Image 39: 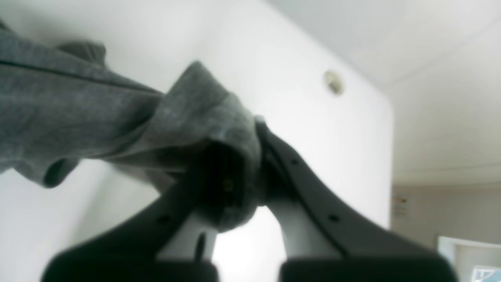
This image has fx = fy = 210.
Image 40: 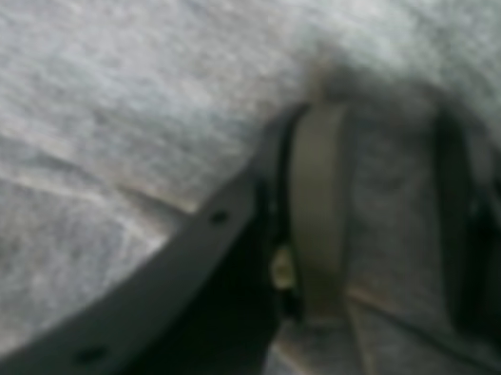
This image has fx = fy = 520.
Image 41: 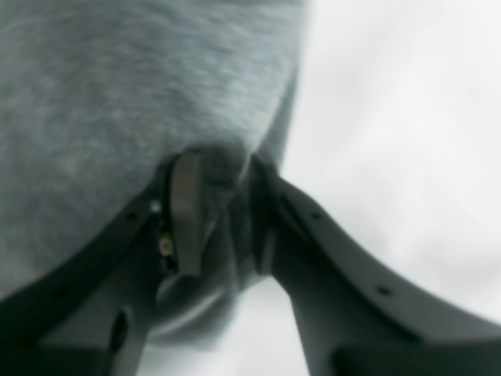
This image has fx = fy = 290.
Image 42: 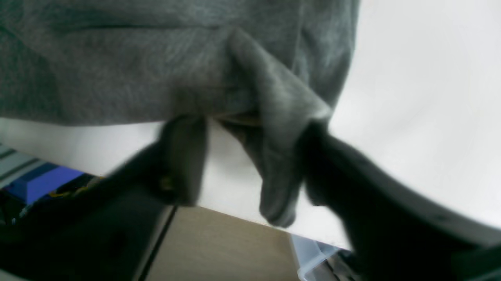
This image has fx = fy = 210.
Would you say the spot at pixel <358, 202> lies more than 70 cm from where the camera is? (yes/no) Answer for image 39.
no
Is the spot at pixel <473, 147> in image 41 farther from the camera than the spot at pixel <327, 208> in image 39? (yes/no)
yes
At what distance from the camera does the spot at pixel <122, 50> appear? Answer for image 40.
12.0 cm
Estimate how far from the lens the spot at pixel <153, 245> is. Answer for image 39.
5.0 cm
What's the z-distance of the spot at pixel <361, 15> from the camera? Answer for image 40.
10.4 cm
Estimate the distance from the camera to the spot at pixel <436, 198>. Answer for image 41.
12.2 cm
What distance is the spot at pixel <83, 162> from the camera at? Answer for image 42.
15.7 cm
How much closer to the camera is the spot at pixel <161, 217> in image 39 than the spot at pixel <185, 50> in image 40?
5.7 cm
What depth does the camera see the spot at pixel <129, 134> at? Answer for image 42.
14.8 cm
